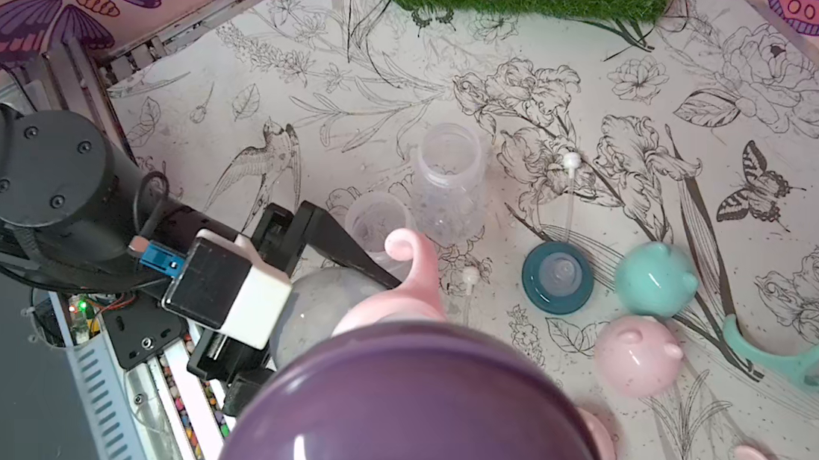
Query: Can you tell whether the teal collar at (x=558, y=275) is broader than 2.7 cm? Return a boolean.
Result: true
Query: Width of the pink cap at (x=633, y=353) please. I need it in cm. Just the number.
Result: 7.0
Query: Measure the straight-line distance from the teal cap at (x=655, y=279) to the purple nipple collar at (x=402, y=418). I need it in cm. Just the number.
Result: 44.8
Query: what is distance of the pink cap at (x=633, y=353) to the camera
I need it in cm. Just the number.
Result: 43.3
